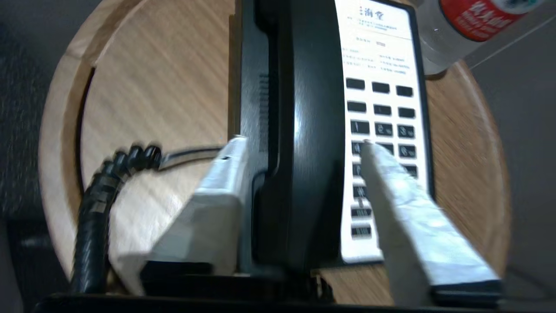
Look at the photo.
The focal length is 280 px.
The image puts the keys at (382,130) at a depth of 20 centimetres.
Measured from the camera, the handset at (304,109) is 15 centimetres away.
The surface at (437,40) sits 26 centimetres from the camera.
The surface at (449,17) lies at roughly 24 centimetres from the camera.
